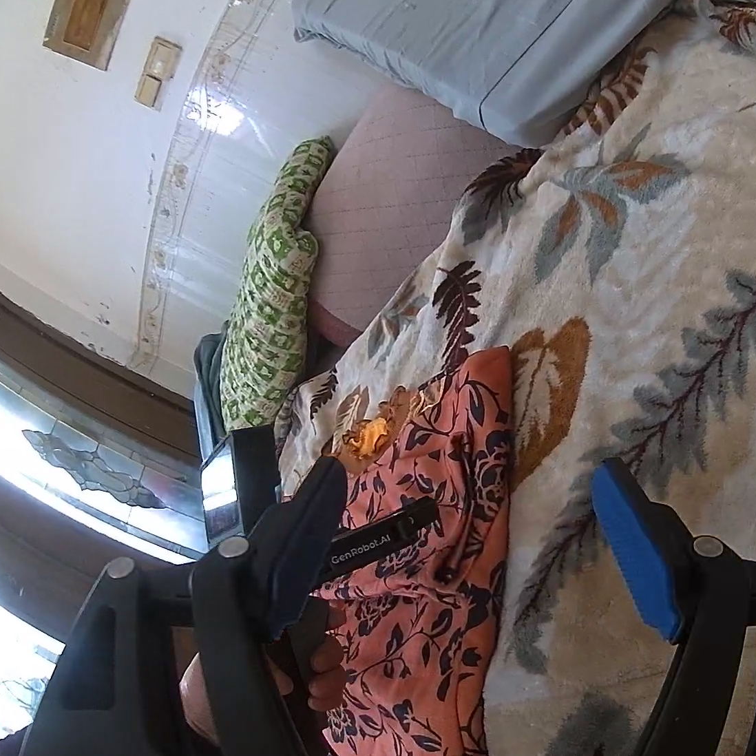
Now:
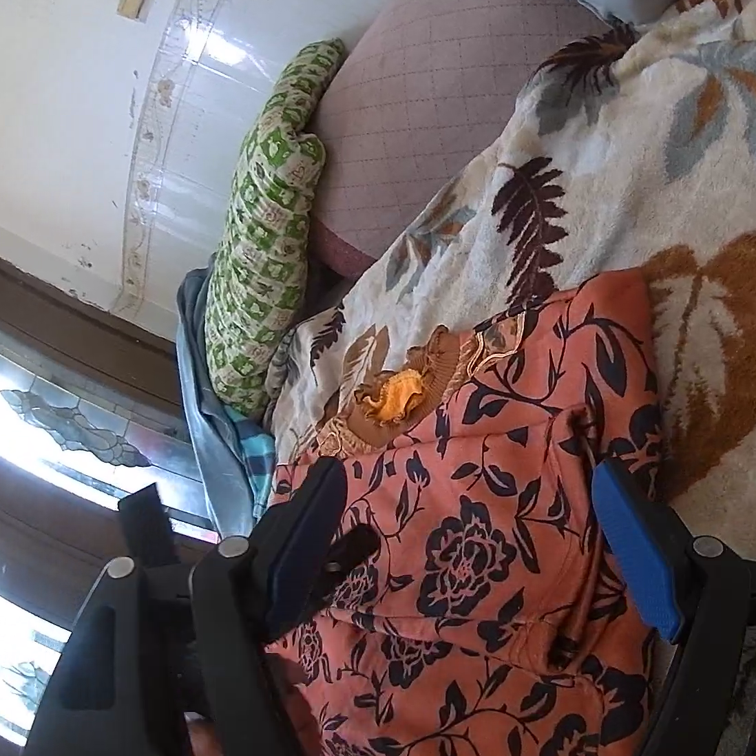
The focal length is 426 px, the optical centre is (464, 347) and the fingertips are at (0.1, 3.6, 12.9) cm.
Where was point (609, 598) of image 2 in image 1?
[475, 545]
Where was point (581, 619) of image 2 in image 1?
[458, 556]
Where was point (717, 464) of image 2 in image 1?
[539, 465]
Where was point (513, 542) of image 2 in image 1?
[430, 520]
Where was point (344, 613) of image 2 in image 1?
[330, 592]
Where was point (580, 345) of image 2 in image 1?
[463, 397]
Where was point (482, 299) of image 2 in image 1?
[427, 366]
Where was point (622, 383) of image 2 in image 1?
[482, 418]
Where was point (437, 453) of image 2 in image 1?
[389, 470]
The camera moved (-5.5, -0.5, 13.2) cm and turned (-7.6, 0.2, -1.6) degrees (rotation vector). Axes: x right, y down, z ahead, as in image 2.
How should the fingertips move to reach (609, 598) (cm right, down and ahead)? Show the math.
Same point in image 1: (475, 545)
Lens distortion: too large to triangulate
Depth by eye: about 13.9 cm
Right of the camera: about 5.7 cm
Down from the camera: about 9.9 cm
From the fingertips = (right, down, depth) - fingertips = (5.7, 9.9, 13.9) - (0.1, 3.6, 12.9) = (5.6, 6.3, 1.0) cm
Between the fingers? no
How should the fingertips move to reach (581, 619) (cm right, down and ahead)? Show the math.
Same point in image 1: (458, 556)
Lens distortion: too large to triangulate
Depth by eye: about 13.8 cm
Right of the camera: about 4.6 cm
Down from the camera: about 10.7 cm
From the fingertips = (right, down, depth) - fingertips = (4.6, 10.7, 13.8) - (0.1, 3.6, 12.9) = (4.5, 7.1, 0.9) cm
Between the fingers? no
